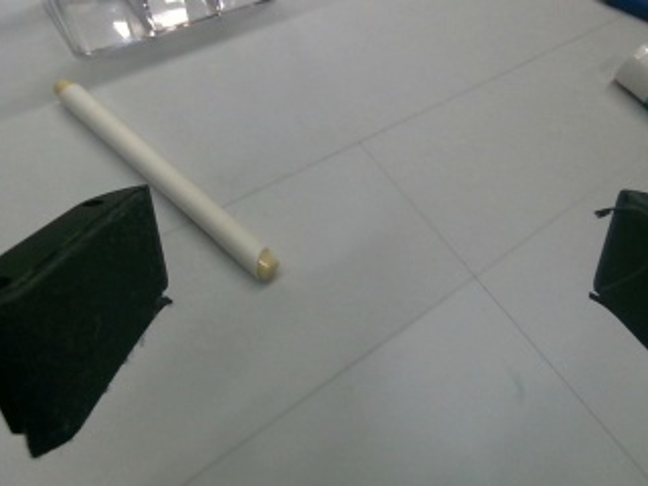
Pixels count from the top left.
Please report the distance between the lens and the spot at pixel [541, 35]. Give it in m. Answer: The spot at pixel [541, 35] is at a depth of 0.290 m.
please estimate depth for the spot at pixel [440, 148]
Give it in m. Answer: The spot at pixel [440, 148] is at a depth of 0.236 m.
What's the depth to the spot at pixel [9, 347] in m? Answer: The depth of the spot at pixel [9, 347] is 0.058 m.
